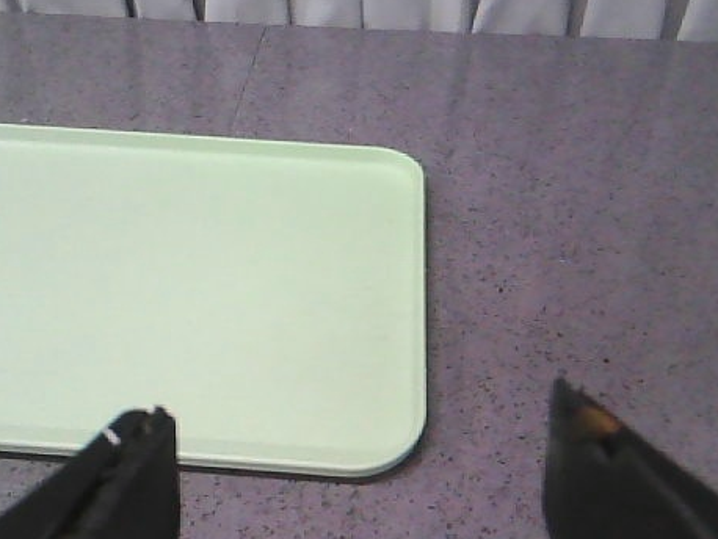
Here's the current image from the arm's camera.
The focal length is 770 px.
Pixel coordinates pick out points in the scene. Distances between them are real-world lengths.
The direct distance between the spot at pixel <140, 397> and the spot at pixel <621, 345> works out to 9.8 inches.
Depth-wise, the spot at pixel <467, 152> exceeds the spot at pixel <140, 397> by 7.3 inches.
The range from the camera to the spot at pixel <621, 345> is 16.3 inches.
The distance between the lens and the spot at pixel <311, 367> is 15.4 inches.
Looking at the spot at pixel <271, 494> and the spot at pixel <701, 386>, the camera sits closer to the spot at pixel <271, 494>.
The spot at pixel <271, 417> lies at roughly 14.4 inches from the camera.
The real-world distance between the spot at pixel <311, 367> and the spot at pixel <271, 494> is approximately 2.9 inches.
